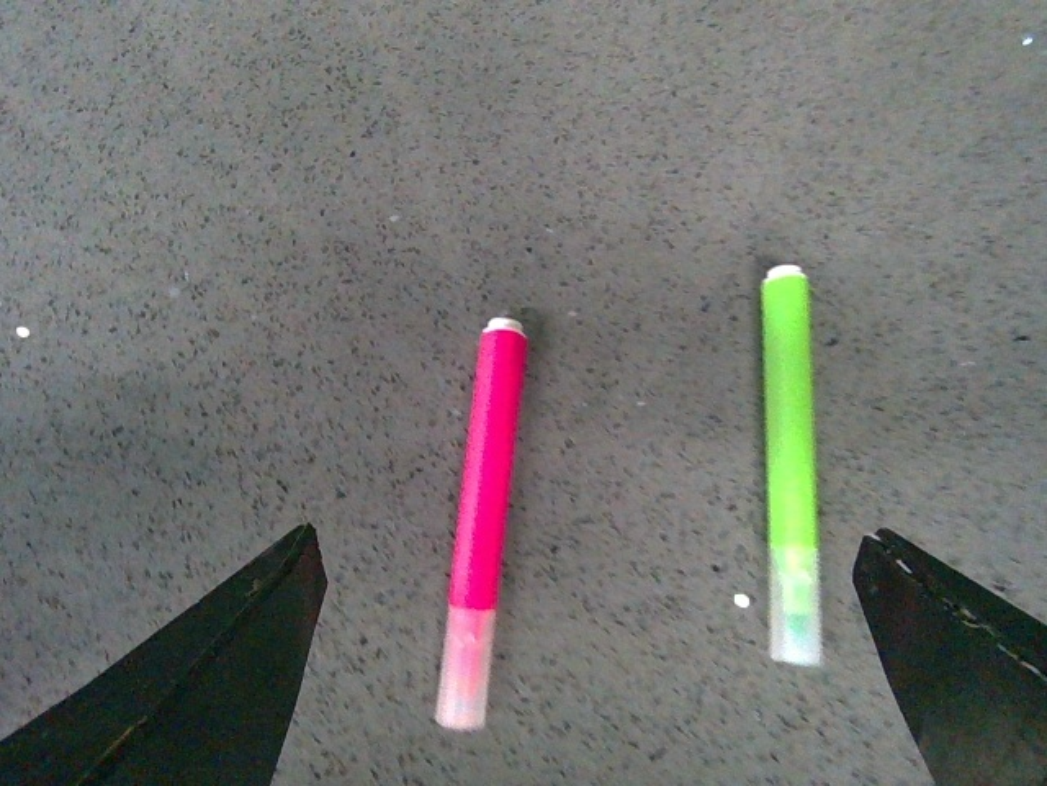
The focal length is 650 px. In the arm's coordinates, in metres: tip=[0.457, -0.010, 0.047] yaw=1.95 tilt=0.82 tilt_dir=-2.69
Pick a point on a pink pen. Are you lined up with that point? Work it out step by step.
Pink pen: at (503, 343)
Spot straight below the gripper: (570, 572)
Offset right in the image ≈ -0.023 m
Offset up in the image ≈ 0.073 m
Image right, in the arm's axes = (cos(yaw), sin(yaw)) = (cos(1.95), sin(1.95)) = (-0.370, 0.929)
Image up, in the arm's axes = (-sin(yaw), cos(yaw)) = (-0.929, -0.370)
Move = offset right × image right + offset up × image up = -0.023 × (-0.370, 0.929) + 0.073 × (-0.929, -0.370) = (-0.059, -0.048) m
Goal = tip + move = (0.457, -0.010) + (-0.059, -0.048) = (0.398, -0.058) m
Distance to move = √((-0.059)² + (-0.048)²) = 0.076 m
Lined up (within 0.02 m)? 0.076 ≥ 0.02, so no
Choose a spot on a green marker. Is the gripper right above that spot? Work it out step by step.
Green marker: at (782, 293)
Spot straight below the gripper: (570, 572)
Offset right in the image ≈ 0.072 m
Offset up in the image ≈ 0.092 m
Image right, in the arm's axes = (cos(yaw), sin(yaw)) = (cos(1.95), sin(1.95)) = (-0.370, 0.929)
Image up, in the arm's axes = (-sin(yaw), cos(yaw)) = (-0.929, -0.370)
Move = offset right × image right + offset up × image up = 0.072 × (-0.370, 0.929) + 0.092 × (-0.929, -0.370) = (-0.112, 0.033) m
Goal = tip + move = (0.457, -0.010) + (-0.112, 0.033) = (0.345, 0.023) m
Distance to move = √((-0.112)² + 0.033²) = 0.117 m
Lined up (within 0.02 m)? 0.117 ≥ 0.02, so no
